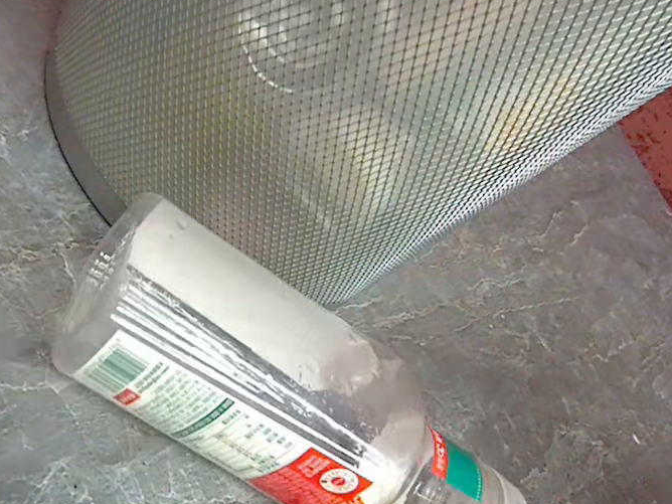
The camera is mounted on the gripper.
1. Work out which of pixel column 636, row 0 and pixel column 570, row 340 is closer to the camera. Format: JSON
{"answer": "pixel column 636, row 0"}
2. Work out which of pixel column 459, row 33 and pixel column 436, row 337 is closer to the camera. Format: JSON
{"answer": "pixel column 459, row 33"}
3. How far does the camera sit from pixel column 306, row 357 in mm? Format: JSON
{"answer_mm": 254}
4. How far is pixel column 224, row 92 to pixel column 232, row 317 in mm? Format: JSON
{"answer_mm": 81}
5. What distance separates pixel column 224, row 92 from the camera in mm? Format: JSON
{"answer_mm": 262}
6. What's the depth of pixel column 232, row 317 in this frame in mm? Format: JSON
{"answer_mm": 238}
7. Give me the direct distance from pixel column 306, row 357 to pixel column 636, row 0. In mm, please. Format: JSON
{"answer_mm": 136}
